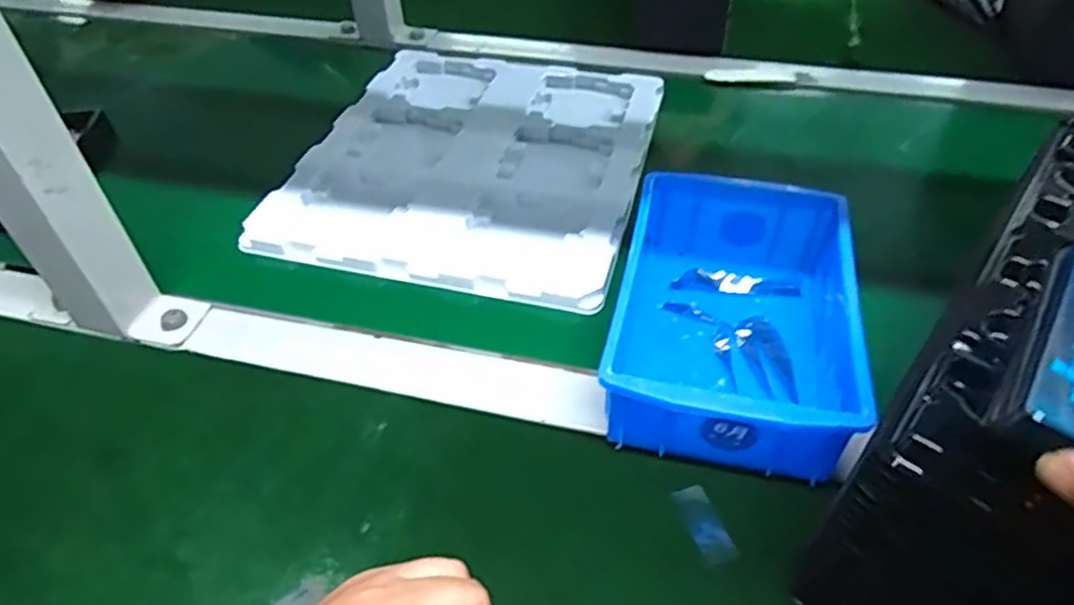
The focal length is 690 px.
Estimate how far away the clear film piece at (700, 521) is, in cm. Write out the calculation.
Opposite edges: (685, 488), (724, 563)
Real size ≈ 4.5 cm
Size in pixels = sqrt((724 - 685)^2 + (563 - 488)^2) = 85 px
Distance = focal length * real size / size in pixels = 690 * 4.5 / 85 = 36.5 cm
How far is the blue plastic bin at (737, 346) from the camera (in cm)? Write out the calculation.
Opposite edges: (735, 177), (735, 467)
Real size ≈ 17.6 cm
Size in pixels = 467 - 177 = 290 px
Distance = focal length * real size / size in pixels = 690 * 17.6 / 290 = 41.9 cm
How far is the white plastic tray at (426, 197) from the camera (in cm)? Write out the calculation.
Opposite edges: (242, 224), (608, 289)
Real size ≈ 32.5 cm
Size in pixels = sqrt((608 - 242)^2 + (289 - 224)^2) = 372 px
Distance = focal length * real size / size in pixels = 690 * 32.5 / 372 = 60.3 cm
